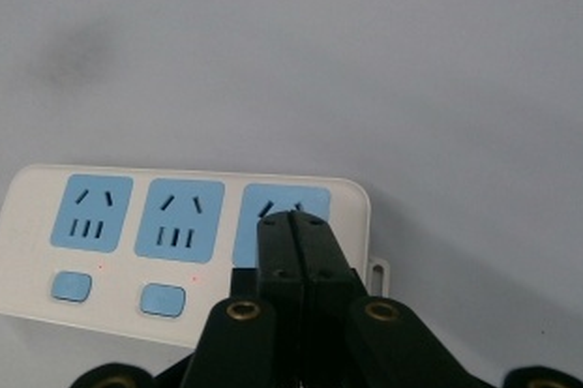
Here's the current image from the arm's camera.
**Question:** Determine whether the power strip at (119, 246) must move left or right to become horizontally centred in the image.
(A) right
(B) left
**Answer:** (A) right

**Question:** Considering only horizontal position, should the small blue button at (164, 298) be moved right or left to be centred in the frame?
(A) left
(B) right
**Answer:** (B) right

